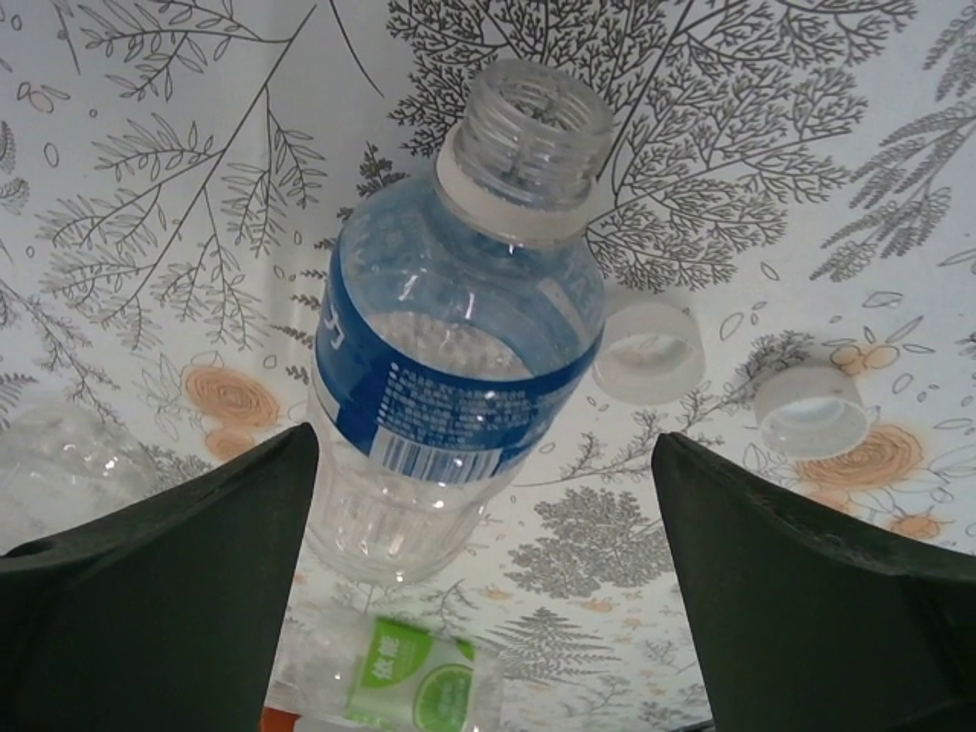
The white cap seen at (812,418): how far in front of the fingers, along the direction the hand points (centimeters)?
2.4 cm

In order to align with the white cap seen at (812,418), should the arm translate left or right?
right

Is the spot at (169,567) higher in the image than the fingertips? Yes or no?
no

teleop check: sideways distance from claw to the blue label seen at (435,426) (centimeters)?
1.0 cm left

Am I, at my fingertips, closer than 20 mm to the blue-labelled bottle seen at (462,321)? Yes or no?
no

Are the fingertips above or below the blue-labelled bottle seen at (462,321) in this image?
below

